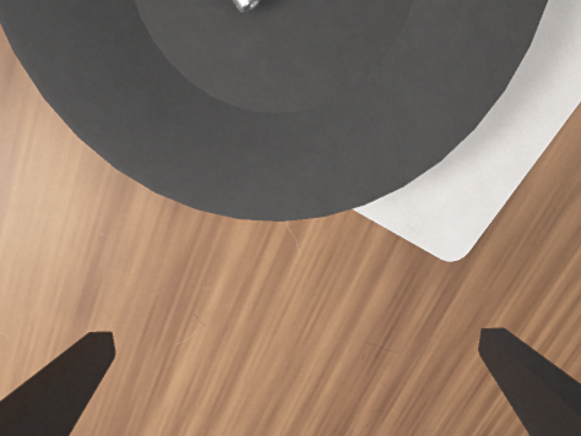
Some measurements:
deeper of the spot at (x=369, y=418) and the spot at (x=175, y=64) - the spot at (x=369, y=418)
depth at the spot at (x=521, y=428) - 20.2 centimeters
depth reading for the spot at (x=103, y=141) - 13.1 centimeters
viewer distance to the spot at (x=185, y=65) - 13.9 centimeters
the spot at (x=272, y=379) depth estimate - 18.7 centimeters
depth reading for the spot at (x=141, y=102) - 13.5 centimeters
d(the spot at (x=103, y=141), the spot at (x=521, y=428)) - 25.1 centimeters
